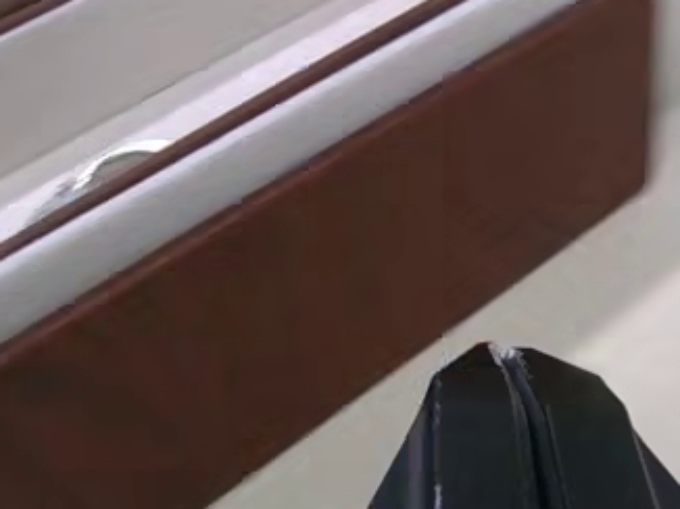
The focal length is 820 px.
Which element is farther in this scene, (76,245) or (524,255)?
(524,255)

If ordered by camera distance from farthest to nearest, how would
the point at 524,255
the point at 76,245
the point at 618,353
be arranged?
the point at 524,255 > the point at 618,353 > the point at 76,245

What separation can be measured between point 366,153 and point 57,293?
0.149ft

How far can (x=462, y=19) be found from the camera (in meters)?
0.120

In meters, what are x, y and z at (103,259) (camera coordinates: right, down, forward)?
(-0.030, 0.001, 0.109)

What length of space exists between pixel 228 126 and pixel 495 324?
57mm

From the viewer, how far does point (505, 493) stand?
63 mm

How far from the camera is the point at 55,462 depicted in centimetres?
11.8

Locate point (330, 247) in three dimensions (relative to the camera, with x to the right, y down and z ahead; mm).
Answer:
(-1, -1, 123)

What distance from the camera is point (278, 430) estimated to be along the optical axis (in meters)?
0.135

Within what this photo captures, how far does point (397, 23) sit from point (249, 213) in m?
0.036

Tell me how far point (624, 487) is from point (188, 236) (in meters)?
0.068

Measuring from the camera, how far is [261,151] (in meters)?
0.112

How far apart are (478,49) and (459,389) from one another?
67mm

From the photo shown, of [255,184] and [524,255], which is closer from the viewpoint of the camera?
[255,184]

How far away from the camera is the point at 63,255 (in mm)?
106

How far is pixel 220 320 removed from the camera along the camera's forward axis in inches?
4.69

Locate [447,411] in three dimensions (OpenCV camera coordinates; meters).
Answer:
(0.010, 0.014, 0.072)

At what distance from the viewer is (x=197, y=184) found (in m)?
0.110

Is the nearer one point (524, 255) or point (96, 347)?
point (96, 347)

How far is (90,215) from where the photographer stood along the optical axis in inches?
4.21

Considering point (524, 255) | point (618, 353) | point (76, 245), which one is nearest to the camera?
point (76, 245)

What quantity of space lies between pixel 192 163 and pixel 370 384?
2.12 inches
